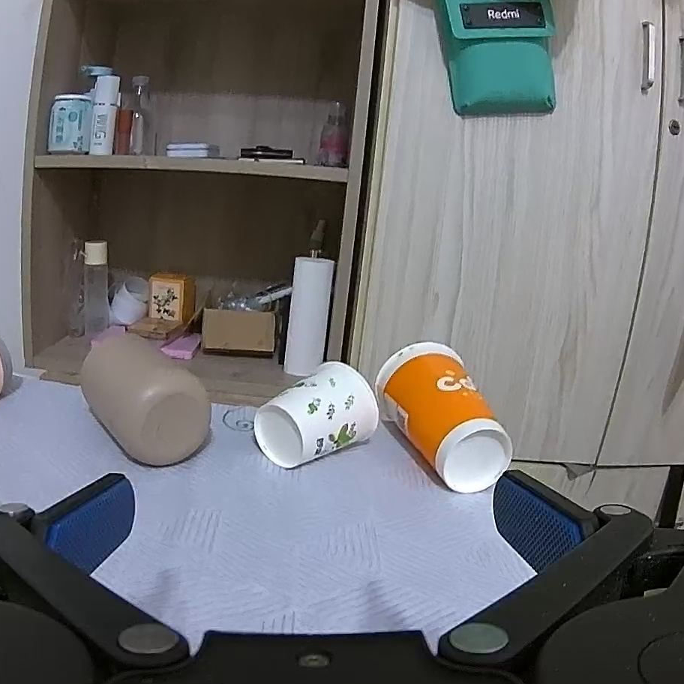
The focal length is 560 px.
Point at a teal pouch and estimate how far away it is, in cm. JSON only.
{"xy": [496, 29], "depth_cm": 53.9}
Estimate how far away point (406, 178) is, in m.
0.638
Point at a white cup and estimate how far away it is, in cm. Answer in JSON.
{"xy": [328, 412], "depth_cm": 41.0}
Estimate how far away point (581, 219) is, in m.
0.641
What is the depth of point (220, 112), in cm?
92.7
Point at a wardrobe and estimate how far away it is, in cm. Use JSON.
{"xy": [553, 245], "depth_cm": 65.3}
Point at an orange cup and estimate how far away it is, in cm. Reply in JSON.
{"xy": [429, 394], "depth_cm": 43.9}
